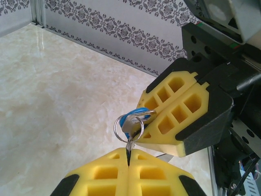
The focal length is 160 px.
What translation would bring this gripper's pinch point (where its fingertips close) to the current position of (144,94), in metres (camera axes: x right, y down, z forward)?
(0.013, -0.038, 0.035)

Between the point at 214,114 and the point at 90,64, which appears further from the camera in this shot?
the point at 90,64

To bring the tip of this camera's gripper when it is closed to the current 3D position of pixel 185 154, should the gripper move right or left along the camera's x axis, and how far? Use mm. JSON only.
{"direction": "right", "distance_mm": 41}

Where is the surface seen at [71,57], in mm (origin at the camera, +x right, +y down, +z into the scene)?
(-190, -141, 536)

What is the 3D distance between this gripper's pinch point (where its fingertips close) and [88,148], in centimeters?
27.7

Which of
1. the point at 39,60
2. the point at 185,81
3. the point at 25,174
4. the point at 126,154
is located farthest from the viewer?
the point at 39,60

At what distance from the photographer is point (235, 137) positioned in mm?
389

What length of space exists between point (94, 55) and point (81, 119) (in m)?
0.282

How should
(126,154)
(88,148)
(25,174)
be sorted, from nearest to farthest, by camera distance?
1. (126,154)
2. (25,174)
3. (88,148)

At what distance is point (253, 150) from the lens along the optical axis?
123mm

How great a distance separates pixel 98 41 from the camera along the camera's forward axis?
67.4cm

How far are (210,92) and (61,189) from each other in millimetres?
91

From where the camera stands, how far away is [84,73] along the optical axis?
1.654 ft

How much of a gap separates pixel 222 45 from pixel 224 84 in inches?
1.23

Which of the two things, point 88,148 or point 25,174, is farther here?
point 88,148

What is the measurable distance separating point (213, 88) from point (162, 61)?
1.924ft

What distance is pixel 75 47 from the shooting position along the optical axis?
0.580 metres

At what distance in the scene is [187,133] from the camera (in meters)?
0.096

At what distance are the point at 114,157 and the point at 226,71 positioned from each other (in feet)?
0.270

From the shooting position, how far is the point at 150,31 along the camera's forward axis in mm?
593

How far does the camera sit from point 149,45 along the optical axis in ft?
2.064

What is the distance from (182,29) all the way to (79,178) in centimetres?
12.8

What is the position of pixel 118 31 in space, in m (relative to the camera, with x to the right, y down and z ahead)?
(-0.036, -0.265, 0.624)

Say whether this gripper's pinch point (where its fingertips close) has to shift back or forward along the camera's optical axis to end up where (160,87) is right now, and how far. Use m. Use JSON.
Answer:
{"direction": "forward", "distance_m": 0.027}

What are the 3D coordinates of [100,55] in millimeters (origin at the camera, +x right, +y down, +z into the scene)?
(-100, -163, 597)

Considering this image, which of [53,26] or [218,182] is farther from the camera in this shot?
[53,26]

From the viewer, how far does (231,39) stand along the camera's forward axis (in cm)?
10.8
